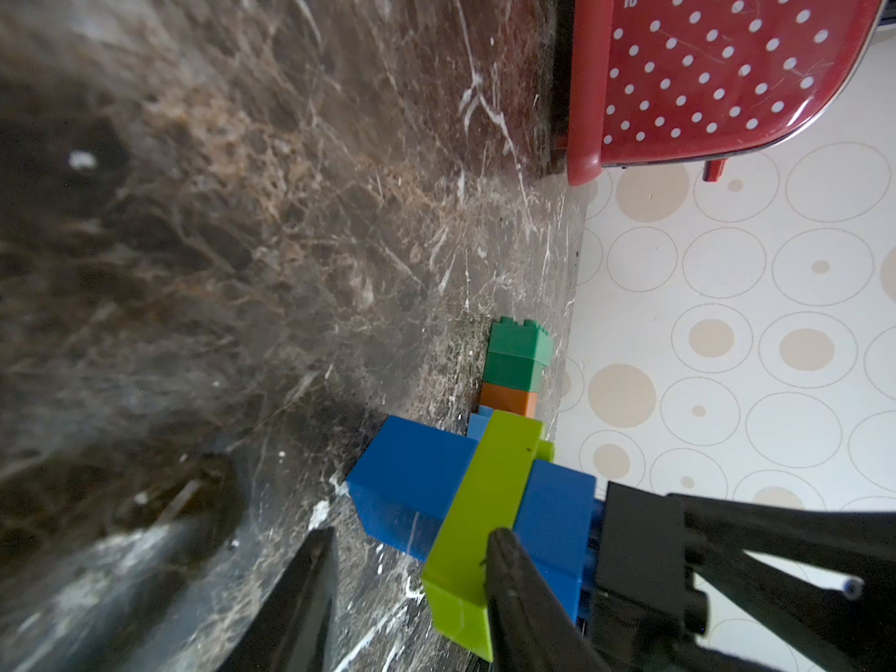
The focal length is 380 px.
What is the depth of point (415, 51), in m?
0.138
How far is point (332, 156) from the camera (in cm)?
10.8
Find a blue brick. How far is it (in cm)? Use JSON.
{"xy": [408, 473], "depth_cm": 13.1}
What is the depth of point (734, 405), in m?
0.599
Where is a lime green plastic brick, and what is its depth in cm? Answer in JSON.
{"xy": [487, 501], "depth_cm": 11.6}
